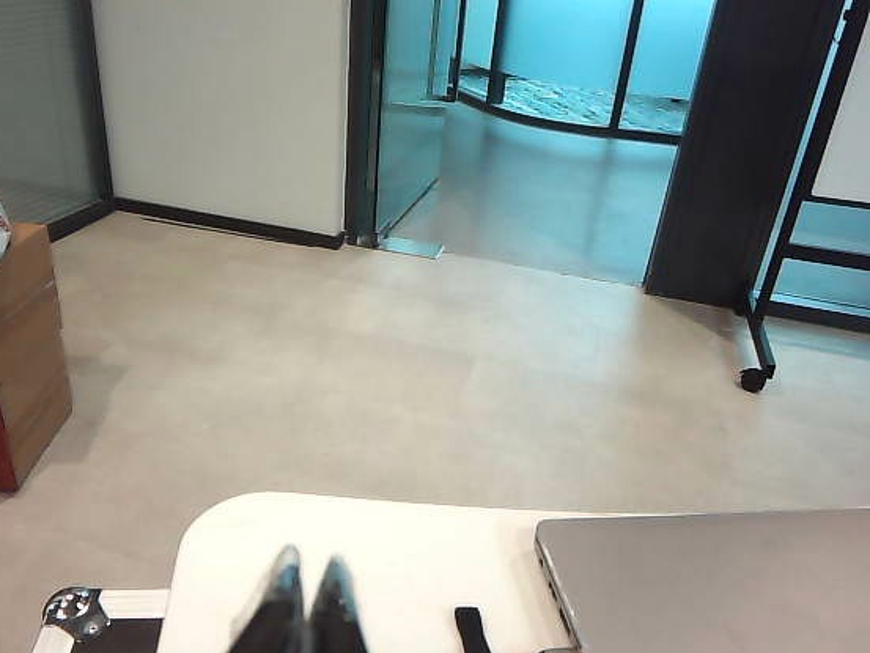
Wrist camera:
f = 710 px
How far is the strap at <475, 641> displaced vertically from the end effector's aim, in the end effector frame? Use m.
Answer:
down: 0.245
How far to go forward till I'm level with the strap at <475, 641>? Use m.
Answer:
0.170
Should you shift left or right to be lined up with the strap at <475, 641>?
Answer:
right
